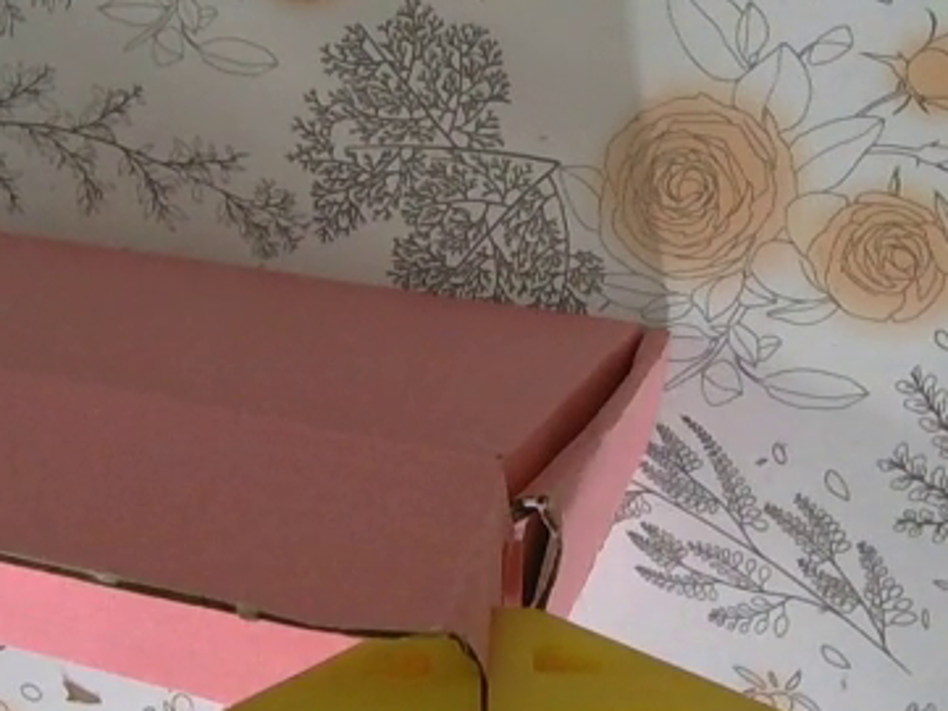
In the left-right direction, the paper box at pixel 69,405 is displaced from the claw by 5 cm to the left.
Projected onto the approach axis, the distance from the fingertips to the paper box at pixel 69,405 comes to 5 cm.
